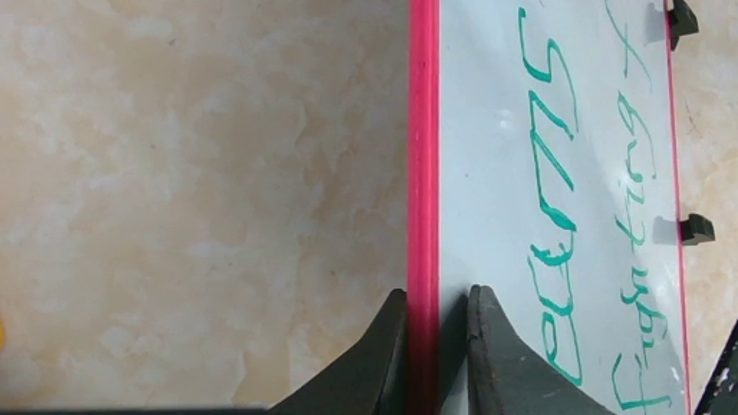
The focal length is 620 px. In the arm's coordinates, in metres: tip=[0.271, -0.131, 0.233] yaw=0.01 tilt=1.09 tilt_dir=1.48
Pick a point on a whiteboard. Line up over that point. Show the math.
Whiteboard: pixel (559, 193)
Going straight down, the gripper lands at: (441, 303)
Gap right in the picture: about 0.047 m
Gap up in the picture: about 0.041 m
Picture right, in the arm's axes = (cos(yaw), sin(yaw)) = (cos(0.01), sin(0.01)) = (1.000, 0.010)
Picture up, in the arm's axes = (-sin(yaw), cos(yaw)) = (-0.010, 1.000)
Move = gap right * picture right + gap up * picture up = 0.047 * (1.000, 0.010) + 0.041 * (-0.010, 1.000) = (0.047, 0.041) m
New position = tip + move = (0.271, -0.131) + (0.047, 0.041) = (0.318, -0.090) m
Distance to move = sqrt(0.047^2 + 0.041^2) = 0.062 m
Already lined up (within 0.02 m)? 0.062 >= 0.02, so no
